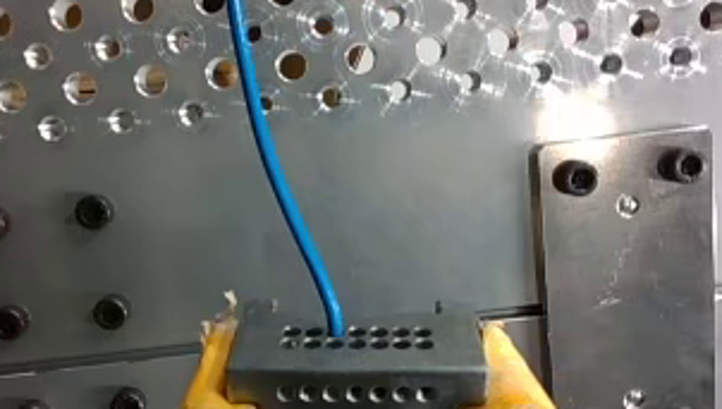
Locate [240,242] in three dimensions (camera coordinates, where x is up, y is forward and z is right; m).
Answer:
(-0.011, 0.213, -0.036)

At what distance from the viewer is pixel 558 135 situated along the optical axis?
213 mm

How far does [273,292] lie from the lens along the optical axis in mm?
216

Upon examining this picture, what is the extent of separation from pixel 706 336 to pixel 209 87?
16.6cm

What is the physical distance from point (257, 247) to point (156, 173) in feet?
0.118

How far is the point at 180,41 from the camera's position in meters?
0.205

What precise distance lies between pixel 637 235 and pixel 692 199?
0.060ft

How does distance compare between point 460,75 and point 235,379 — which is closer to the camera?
point 235,379

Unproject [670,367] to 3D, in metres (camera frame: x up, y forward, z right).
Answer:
(-0.050, 0.220, 0.095)

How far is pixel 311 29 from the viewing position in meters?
0.206

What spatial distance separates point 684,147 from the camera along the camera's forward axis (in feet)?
0.689

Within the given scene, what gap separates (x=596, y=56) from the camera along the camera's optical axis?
21.0 cm

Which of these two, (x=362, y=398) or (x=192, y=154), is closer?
(x=362, y=398)

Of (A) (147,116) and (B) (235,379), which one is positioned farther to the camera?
(A) (147,116)

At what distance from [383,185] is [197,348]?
7.6cm

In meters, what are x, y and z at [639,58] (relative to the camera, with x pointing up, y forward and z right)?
(0.041, 0.211, 0.079)

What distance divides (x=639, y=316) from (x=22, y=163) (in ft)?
0.614

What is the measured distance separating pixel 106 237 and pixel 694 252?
17.4 centimetres

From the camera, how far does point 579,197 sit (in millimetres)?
212

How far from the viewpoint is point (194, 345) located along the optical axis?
0.712 feet

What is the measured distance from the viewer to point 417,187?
21.3cm
